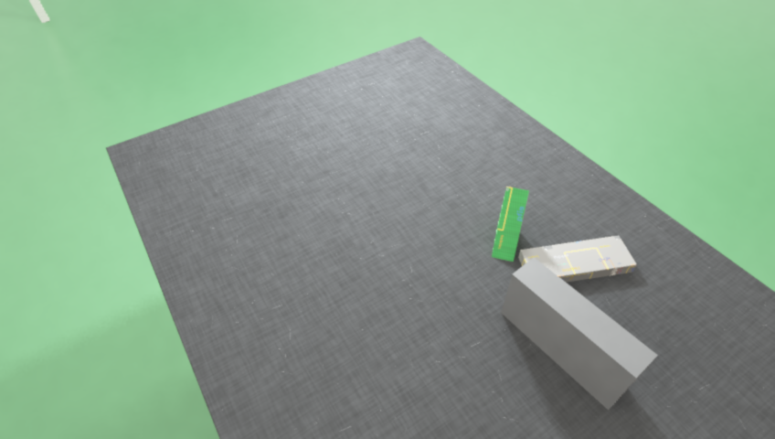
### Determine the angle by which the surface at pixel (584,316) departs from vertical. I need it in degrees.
90

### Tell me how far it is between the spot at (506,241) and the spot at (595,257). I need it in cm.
15.9

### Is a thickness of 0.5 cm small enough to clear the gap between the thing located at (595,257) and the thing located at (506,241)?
Yes.

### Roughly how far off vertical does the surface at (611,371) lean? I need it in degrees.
0

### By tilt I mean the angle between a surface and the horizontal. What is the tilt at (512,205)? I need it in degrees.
54

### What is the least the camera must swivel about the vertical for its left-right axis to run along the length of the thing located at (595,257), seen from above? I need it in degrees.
9

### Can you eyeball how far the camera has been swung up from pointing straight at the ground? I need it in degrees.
41

